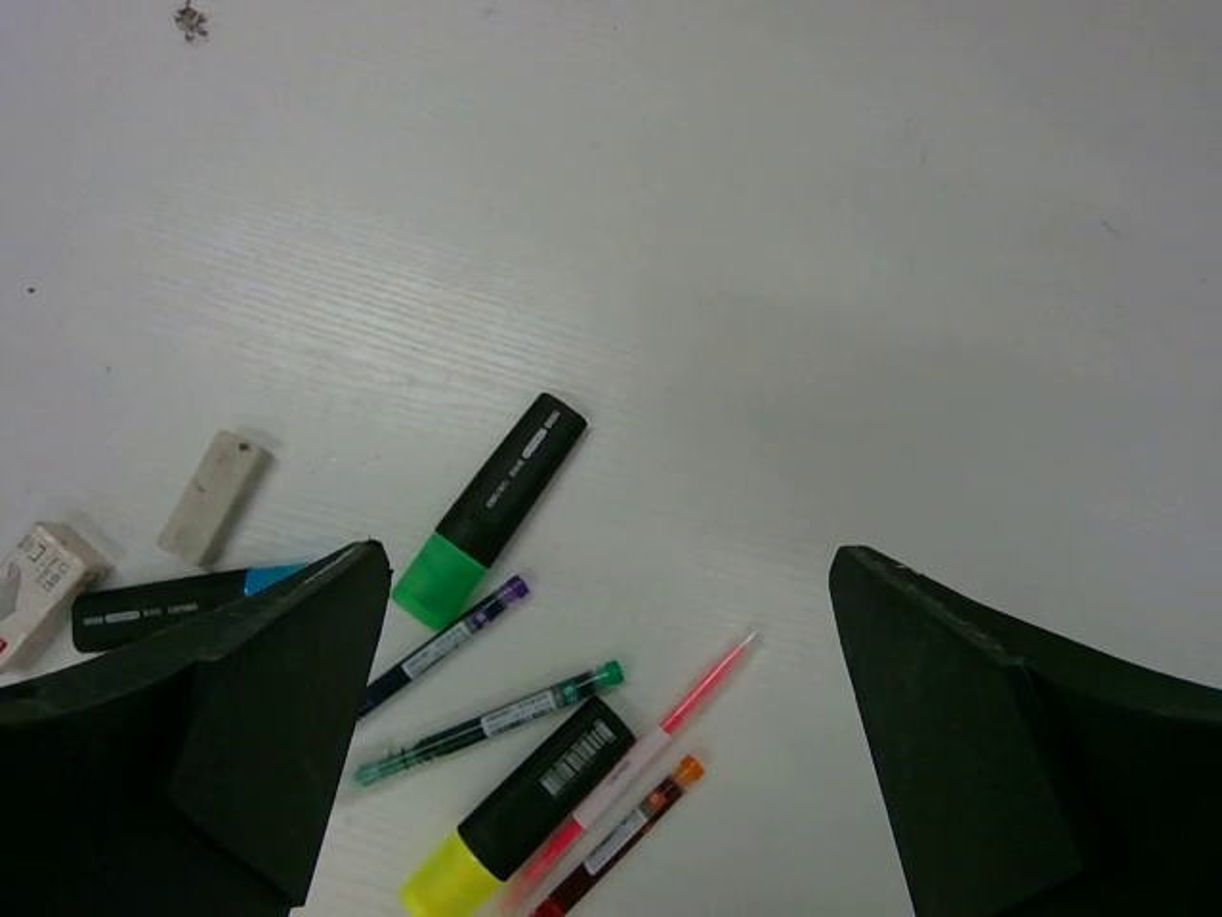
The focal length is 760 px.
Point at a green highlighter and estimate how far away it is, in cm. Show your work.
Location: (464, 545)
Endpoints: (417, 615), (564, 403)
Size in pixels = √((564 - 417)² + (615 - 403)²) = 258 px
Physical size ≈ 10.2 cm
Distance = focal length · physical size / size in pixels = 760 · 10.2 / 258 = 30.0 cm
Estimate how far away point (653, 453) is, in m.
0.316
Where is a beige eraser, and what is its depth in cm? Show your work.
Location: (226, 476)
Endpoints: (181, 559), (246, 440)
Size in pixels = √((246 - 181)² + (559 - 440)²) = 136 px
Physical size ≈ 5.4 cm
Distance = focal length · physical size / size in pixels = 760 · 5.4 / 136 = 30.2 cm
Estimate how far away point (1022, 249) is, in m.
0.330
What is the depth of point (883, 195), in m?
0.334
